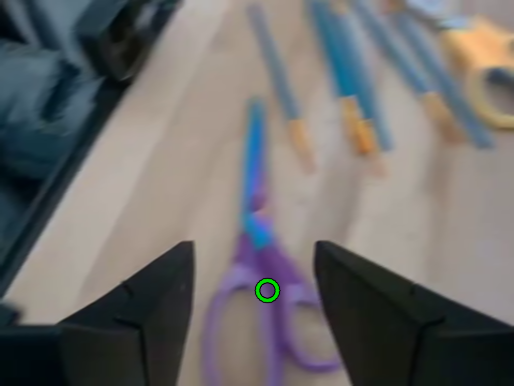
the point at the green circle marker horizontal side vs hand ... right
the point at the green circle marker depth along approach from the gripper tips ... 6.2 cm
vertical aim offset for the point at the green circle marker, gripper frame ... 5.8 cm down
